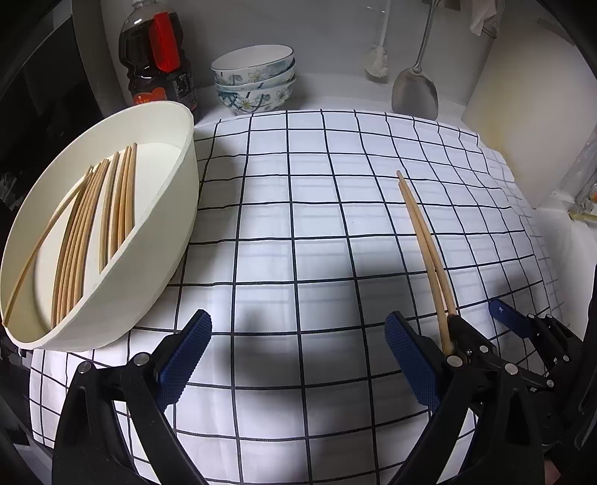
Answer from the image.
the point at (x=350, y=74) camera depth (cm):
31.6
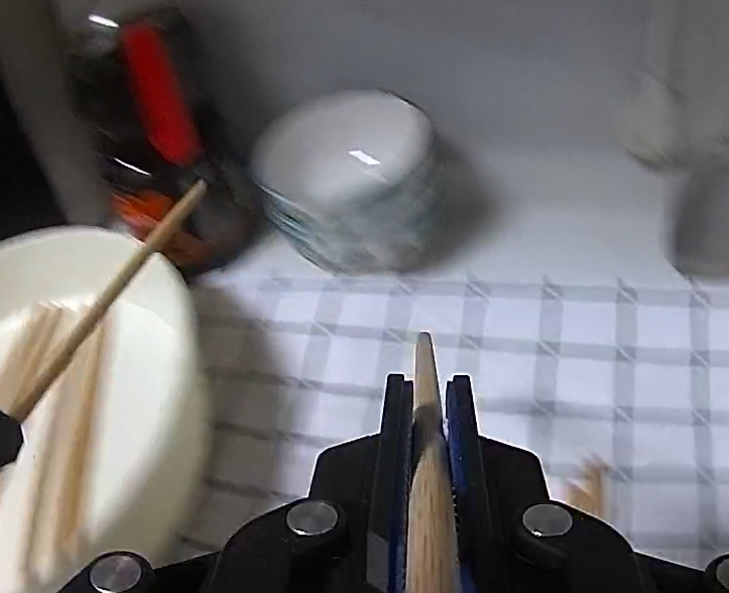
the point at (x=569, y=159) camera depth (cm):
44.5
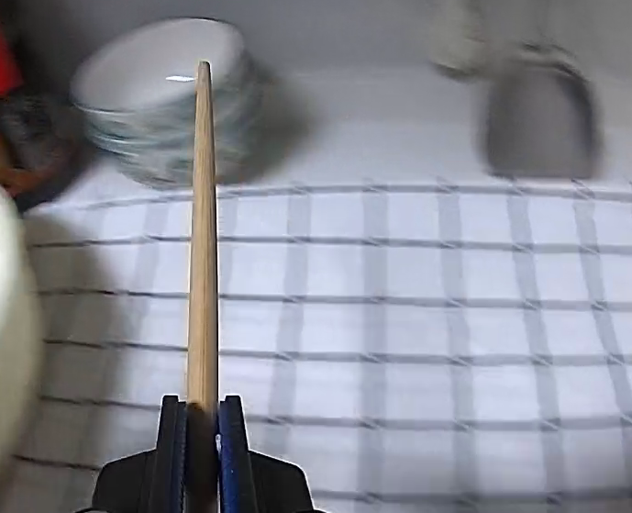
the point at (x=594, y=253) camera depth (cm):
33.3
